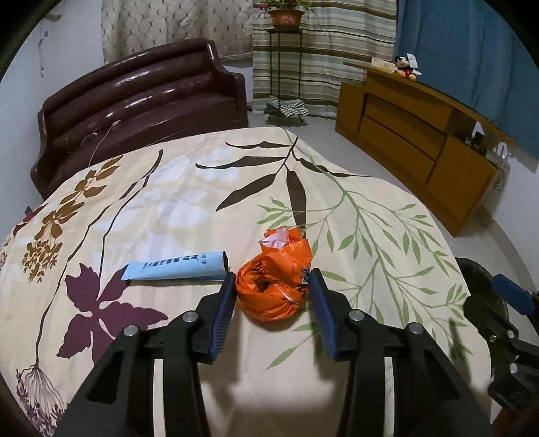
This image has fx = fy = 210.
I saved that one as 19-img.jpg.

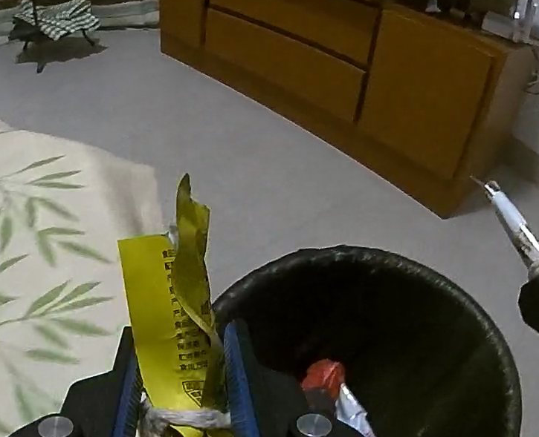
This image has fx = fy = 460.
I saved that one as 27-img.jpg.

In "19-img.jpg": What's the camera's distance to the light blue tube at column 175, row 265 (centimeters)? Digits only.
13.3
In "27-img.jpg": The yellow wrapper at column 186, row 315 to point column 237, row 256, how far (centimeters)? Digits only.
94.2
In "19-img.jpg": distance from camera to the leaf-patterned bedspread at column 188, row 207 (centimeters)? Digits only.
18.7
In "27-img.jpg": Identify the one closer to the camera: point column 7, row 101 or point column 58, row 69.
point column 7, row 101
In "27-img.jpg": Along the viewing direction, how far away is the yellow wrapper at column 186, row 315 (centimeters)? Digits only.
10.1
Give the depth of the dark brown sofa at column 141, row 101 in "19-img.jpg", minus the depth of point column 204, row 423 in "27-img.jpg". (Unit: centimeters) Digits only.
119.4
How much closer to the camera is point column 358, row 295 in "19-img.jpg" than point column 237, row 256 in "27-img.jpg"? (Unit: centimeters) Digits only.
90.7
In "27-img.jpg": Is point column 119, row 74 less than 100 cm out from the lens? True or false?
False
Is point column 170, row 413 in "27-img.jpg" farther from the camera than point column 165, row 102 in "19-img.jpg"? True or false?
False
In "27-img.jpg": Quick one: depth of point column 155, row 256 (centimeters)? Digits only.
9.8
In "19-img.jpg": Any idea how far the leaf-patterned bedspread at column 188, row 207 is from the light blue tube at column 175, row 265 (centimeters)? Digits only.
7.2
